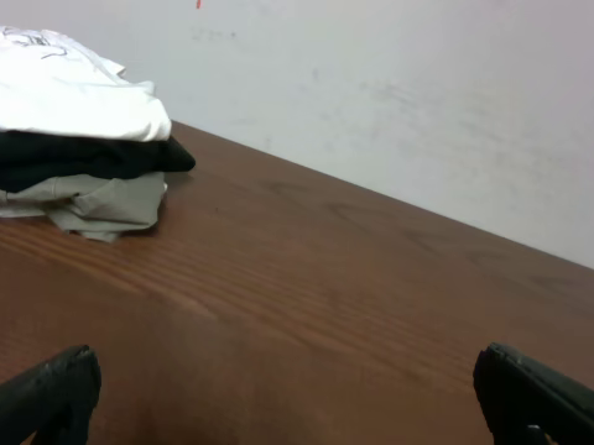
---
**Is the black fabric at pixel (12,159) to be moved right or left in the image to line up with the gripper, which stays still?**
Right.

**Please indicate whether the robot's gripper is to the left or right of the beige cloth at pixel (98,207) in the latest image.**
Right.

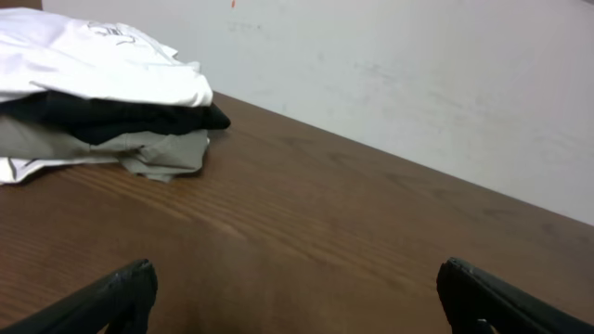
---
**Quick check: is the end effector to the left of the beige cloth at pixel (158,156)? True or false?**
False.

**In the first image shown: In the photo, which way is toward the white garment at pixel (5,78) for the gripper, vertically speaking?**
Up.

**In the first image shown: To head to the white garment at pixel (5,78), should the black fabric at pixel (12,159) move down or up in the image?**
Up.

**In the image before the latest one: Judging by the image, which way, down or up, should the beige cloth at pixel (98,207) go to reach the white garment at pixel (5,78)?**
Up.

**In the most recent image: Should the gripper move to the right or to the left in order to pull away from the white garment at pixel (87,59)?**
Right.

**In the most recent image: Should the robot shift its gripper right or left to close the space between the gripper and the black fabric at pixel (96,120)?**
Left.

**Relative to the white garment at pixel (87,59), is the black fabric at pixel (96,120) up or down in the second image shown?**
Down.

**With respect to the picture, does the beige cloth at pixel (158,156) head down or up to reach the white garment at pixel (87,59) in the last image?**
Up.

